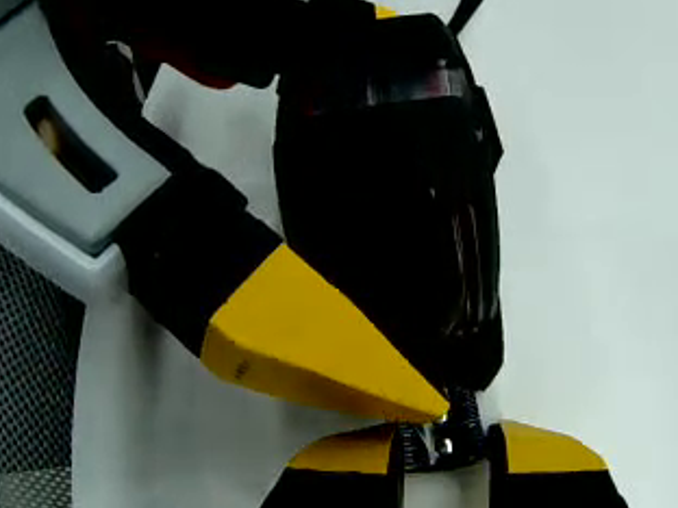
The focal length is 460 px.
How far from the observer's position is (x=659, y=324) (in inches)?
4.88

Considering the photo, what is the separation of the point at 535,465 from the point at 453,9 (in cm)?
23.2

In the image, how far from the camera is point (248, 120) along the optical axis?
217 millimetres

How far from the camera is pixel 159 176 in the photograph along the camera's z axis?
8.5 centimetres

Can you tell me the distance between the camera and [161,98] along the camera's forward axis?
0.249m

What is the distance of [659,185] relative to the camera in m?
0.146

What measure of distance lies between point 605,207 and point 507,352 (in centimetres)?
6.8

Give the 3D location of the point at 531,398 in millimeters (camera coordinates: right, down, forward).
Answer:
(56, 46, 126)

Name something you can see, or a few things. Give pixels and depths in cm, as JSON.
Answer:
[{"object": "black tape measure", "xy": [387, 189], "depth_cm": 8.3}]

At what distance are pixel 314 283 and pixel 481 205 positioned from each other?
0.112 feet

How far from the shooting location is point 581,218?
149 mm

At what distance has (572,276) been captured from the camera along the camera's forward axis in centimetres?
14.0

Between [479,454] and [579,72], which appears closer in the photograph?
[479,454]

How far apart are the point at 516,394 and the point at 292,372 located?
0.264ft

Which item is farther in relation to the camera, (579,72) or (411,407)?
(579,72)

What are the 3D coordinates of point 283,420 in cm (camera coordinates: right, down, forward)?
(-2.0, 5.4, 14.5)

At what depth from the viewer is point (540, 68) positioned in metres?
0.188
